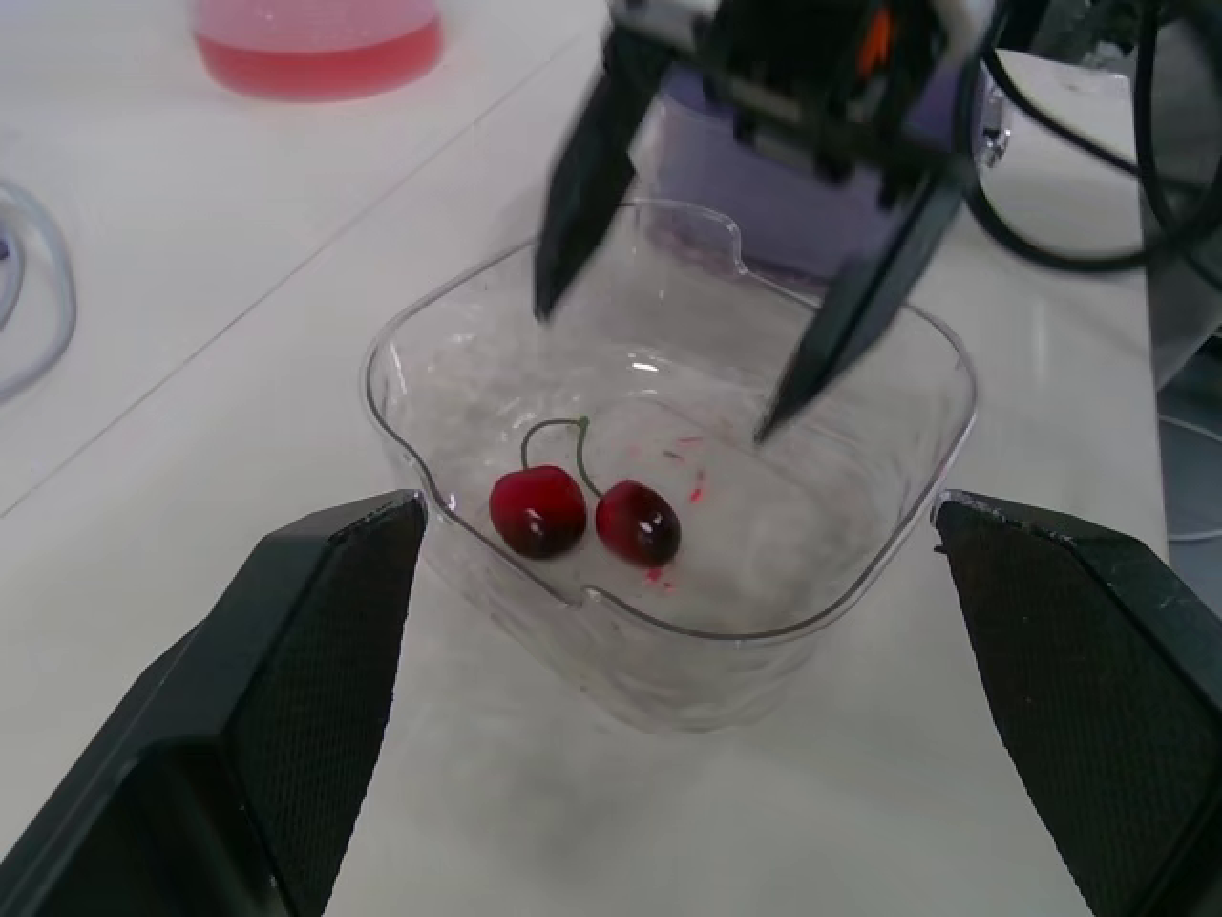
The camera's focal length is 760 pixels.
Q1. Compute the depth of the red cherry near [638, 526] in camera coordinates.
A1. It's roughly 24.7cm from the lens.

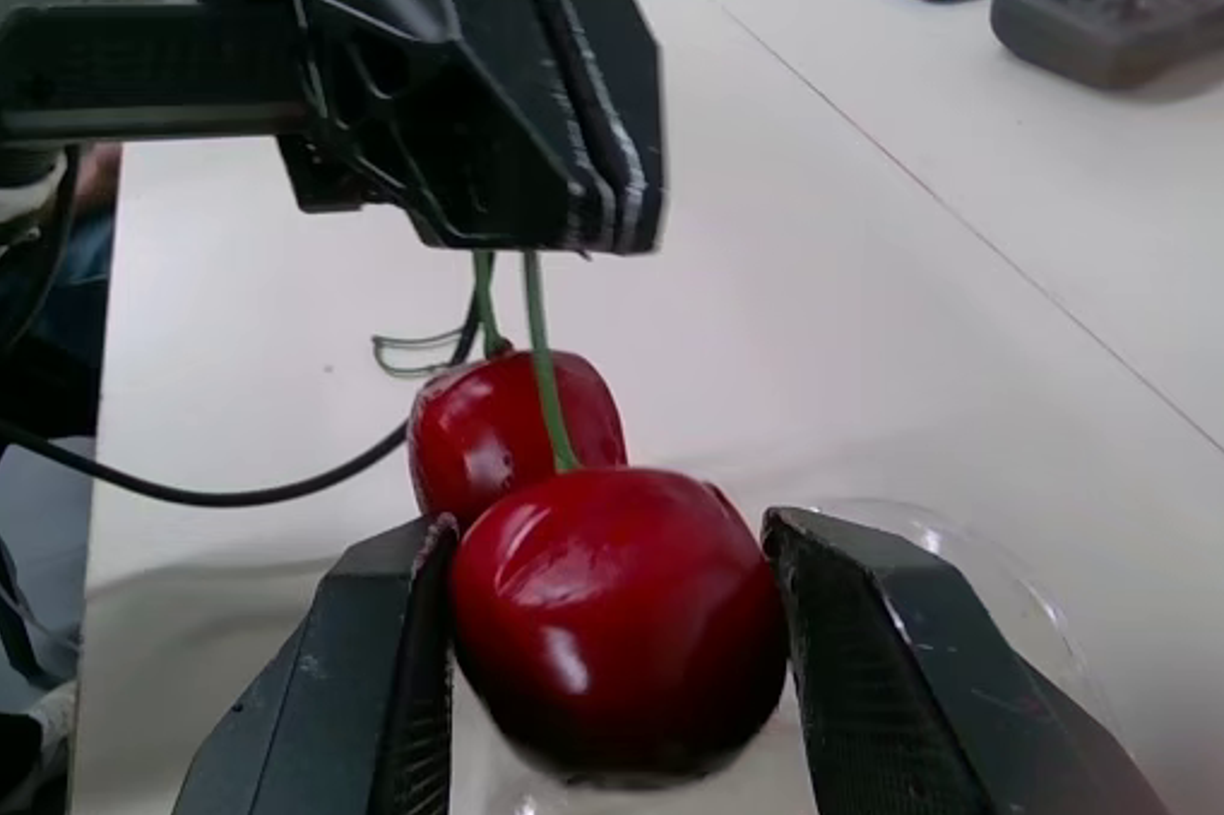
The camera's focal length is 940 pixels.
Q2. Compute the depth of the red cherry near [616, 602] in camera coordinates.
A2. It's roughly 7.9cm from the lens.

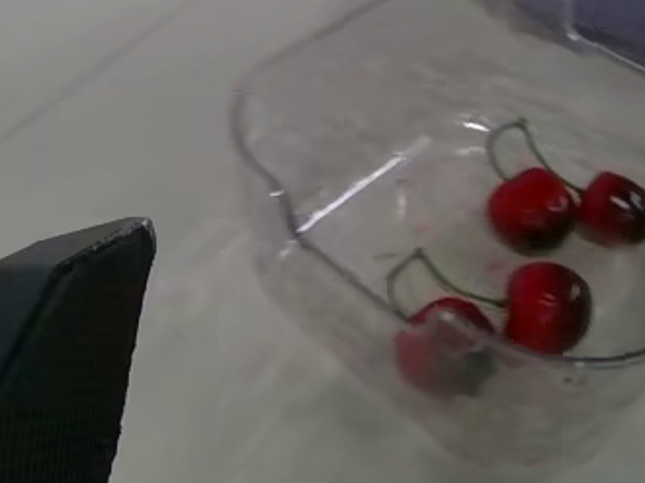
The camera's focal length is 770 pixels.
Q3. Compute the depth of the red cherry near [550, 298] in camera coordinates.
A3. It's roughly 25.0cm from the lens.

